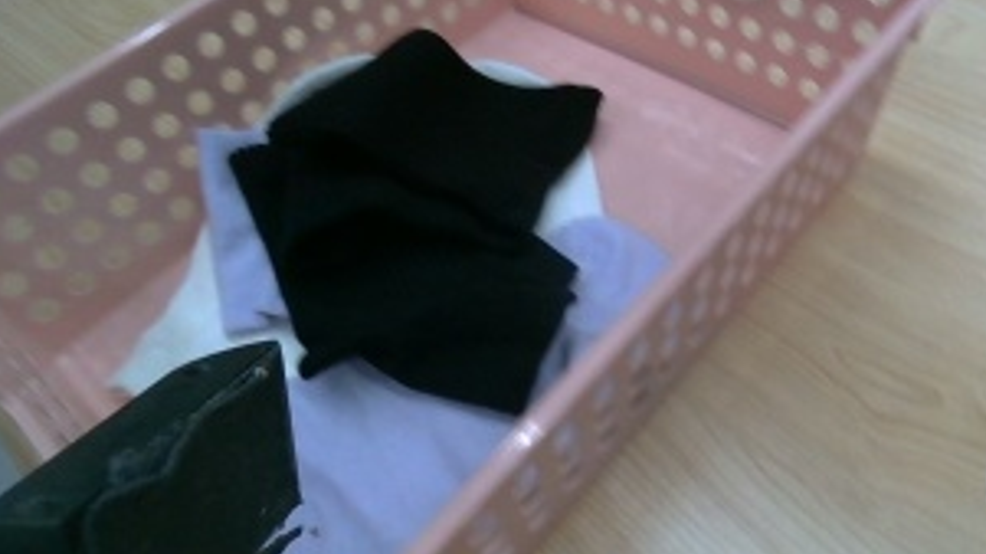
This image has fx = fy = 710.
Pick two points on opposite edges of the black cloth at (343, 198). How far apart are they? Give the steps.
Physical size ≈ 11.4 cm
Edge pixels: (240, 180), (533, 233)
Size in the image = √((533 - 240)² + (233 - 180)²) = 298 px
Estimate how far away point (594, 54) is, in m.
0.33
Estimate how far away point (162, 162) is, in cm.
26.3
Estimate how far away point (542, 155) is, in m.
0.28
